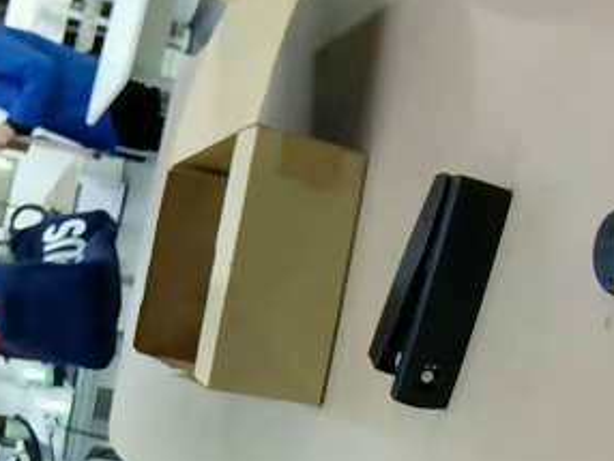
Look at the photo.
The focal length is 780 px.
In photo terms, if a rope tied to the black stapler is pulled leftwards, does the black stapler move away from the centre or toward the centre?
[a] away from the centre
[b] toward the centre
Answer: [b]
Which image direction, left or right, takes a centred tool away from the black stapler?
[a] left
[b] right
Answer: [a]
